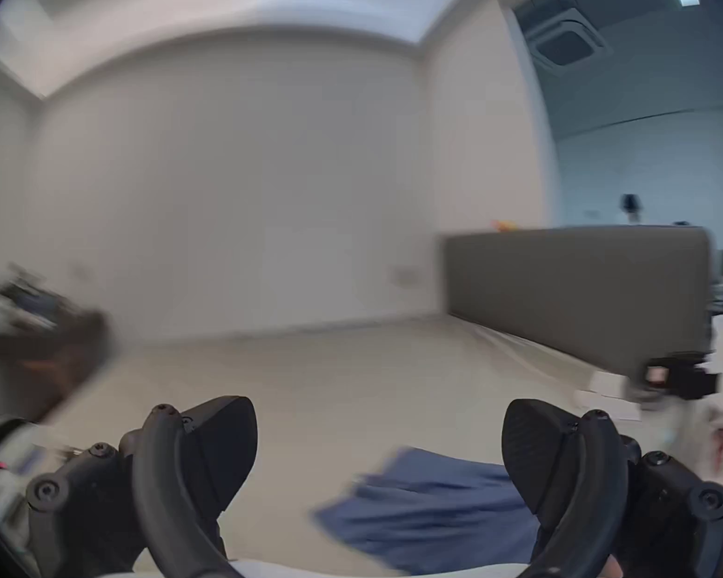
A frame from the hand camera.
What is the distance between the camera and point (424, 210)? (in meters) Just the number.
1.62

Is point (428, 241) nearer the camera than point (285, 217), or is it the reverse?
point (285, 217)

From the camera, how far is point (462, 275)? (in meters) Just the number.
1.55

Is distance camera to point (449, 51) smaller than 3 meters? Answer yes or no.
Yes.

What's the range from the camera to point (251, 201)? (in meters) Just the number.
1.36

